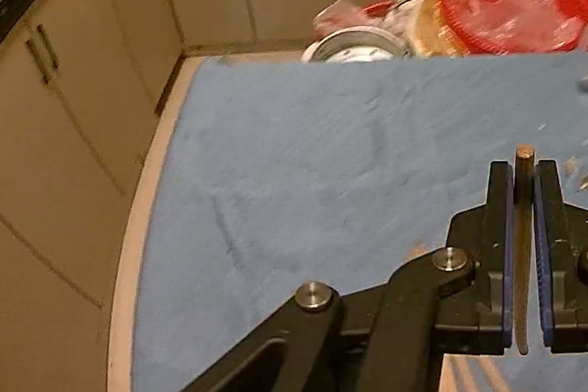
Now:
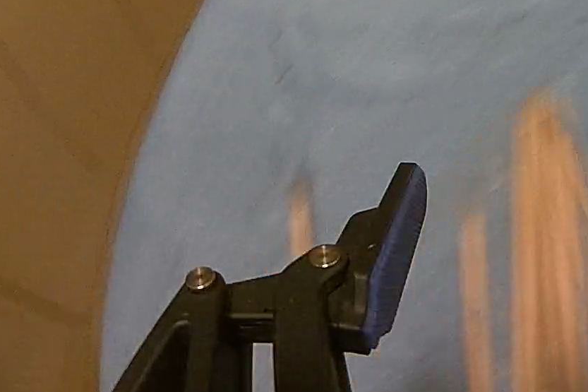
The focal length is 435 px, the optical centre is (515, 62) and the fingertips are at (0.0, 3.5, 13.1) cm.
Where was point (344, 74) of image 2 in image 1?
[276, 242]
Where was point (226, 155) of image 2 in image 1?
[201, 312]
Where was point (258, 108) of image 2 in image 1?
[217, 274]
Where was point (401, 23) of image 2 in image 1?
[314, 193]
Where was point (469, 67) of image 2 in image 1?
[370, 226]
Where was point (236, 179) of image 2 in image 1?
[212, 329]
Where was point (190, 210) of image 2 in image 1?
[185, 353]
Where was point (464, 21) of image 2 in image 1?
[364, 185]
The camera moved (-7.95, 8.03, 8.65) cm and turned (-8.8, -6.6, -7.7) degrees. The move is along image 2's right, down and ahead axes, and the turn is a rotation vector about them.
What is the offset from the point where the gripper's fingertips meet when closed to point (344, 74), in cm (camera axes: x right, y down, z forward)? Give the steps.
Match in image 1: (276, 242)
Lens distortion: too large to triangulate
Estimated depth: about 31.7 cm
Right of the camera: about -13.2 cm
Down from the camera: about 0.9 cm
From the fingertips = (right, down, depth) - fingertips = (-13.2, 0.9, 31.7) - (0.0, 3.5, 13.1) = (-13.2, -2.6, 18.6) cm
Between the fingers? no
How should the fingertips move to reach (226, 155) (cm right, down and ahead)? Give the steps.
Match in image 1: (201, 312)
Lens distortion: too large to triangulate
Estimated depth: about 25.0 cm
Right of the camera: about -20.3 cm
Down from the camera: about 6.5 cm
From the fingertips = (right, down, depth) - fingertips = (-20.3, 6.5, 25.0) - (0.0, 3.5, 13.1) = (-20.3, 3.0, 11.9) cm
Between the fingers? no
